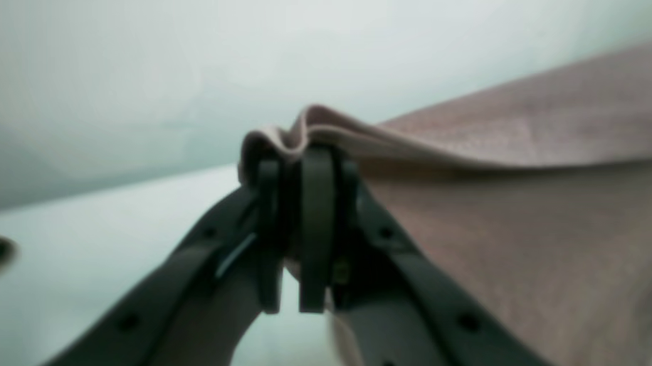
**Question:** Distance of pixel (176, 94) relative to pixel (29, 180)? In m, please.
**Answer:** 0.230 m

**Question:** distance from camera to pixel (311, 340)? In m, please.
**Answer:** 0.344 m

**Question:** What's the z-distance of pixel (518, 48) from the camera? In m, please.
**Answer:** 0.715 m

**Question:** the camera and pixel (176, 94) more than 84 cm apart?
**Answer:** No

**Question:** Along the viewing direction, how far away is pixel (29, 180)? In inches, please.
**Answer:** 19.5 in

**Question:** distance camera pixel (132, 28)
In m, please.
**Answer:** 0.458 m

